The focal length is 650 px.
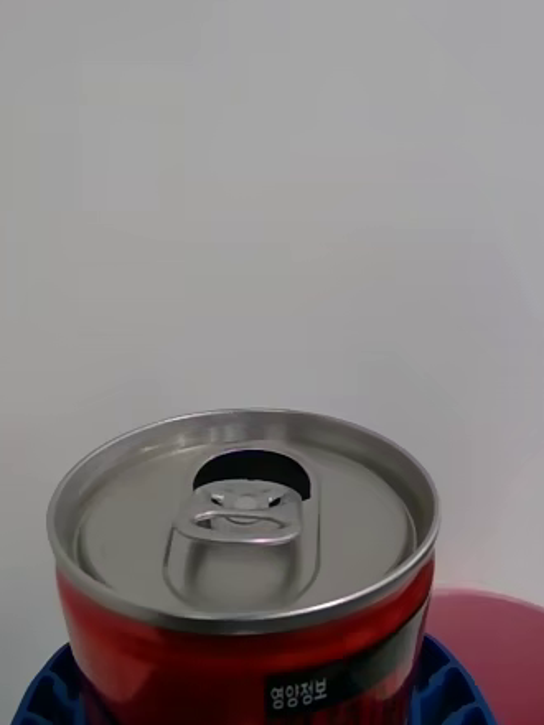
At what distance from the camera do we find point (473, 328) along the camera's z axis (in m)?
0.366

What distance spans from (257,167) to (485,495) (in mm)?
274

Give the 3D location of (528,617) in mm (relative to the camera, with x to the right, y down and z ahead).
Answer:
(169, 168, 414)

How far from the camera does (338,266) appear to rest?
293mm

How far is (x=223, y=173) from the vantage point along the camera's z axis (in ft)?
0.813

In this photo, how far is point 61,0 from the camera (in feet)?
0.659

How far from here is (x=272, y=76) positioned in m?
0.251

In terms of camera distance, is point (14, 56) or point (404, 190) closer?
point (14, 56)

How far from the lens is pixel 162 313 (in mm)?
246

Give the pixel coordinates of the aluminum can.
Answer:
(244,636)

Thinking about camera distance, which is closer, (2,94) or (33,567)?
(2,94)

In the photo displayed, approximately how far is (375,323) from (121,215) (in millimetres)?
139

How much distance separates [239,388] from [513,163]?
193 millimetres

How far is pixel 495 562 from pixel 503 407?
12.7 cm

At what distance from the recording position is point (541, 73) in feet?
1.128

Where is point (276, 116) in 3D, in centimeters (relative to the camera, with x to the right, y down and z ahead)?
(0.1, -9.3, 25.5)

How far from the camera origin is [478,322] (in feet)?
1.200

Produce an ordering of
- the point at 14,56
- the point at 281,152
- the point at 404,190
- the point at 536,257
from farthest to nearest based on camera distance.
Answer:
1. the point at 536,257
2. the point at 404,190
3. the point at 281,152
4. the point at 14,56
